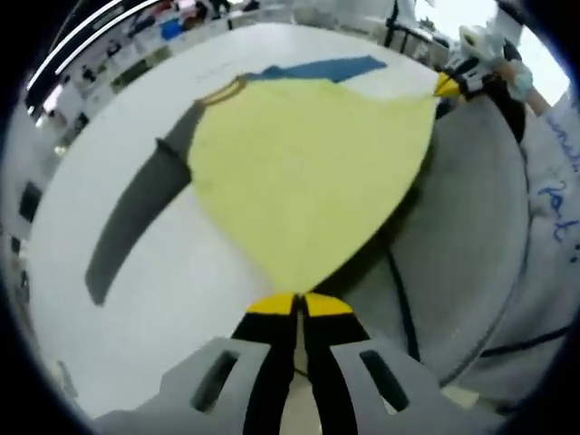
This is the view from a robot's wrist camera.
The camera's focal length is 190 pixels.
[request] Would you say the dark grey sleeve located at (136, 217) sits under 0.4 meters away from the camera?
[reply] Yes
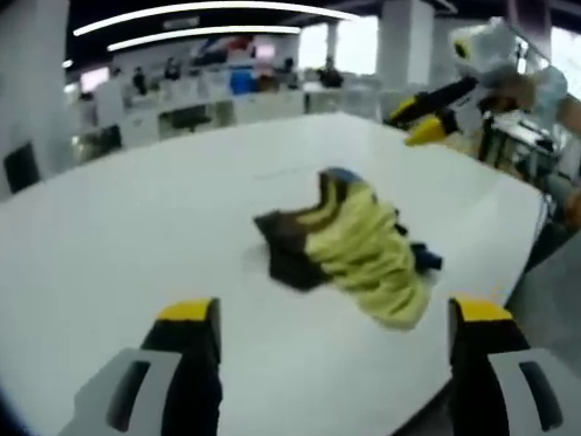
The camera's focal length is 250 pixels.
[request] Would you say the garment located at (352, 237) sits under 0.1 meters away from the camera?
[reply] No
